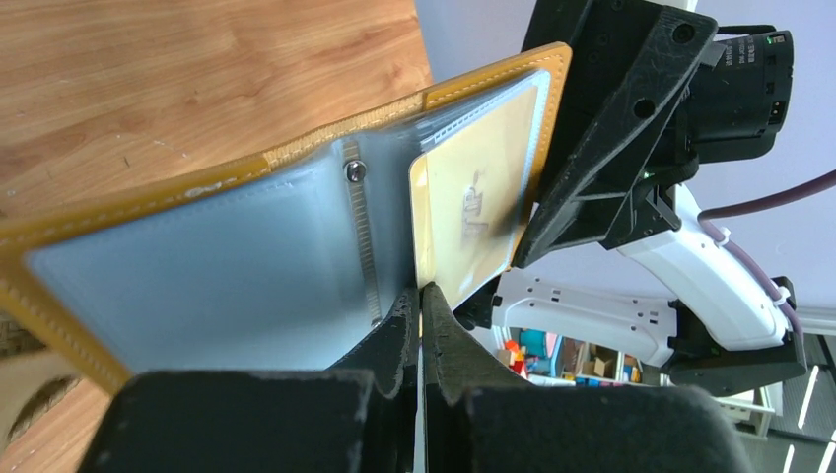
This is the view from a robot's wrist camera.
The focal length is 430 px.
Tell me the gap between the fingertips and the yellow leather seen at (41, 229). Looks like 10.2 cm.
